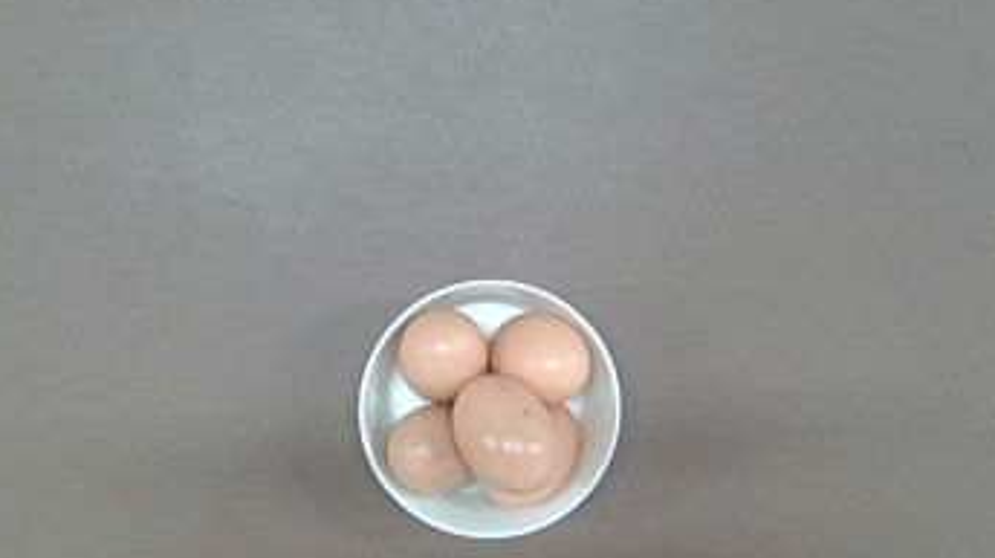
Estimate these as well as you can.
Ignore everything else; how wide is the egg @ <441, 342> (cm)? 4.0 centimeters
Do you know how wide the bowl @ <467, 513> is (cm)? 12.0 centimeters
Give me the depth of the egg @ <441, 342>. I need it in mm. 500 millimeters
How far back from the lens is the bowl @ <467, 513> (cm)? 52.8 centimeters
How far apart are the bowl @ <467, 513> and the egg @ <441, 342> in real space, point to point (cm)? 8.3 centimeters
